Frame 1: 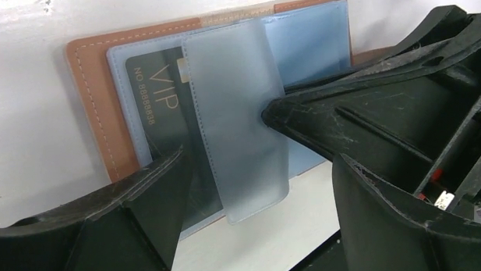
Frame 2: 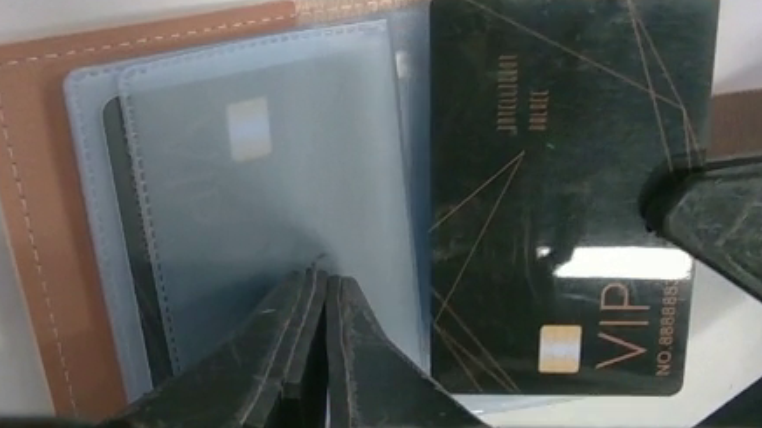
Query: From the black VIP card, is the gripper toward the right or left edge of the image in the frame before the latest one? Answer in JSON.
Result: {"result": "right"}
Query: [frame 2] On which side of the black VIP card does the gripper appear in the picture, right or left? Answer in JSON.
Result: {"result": "left"}
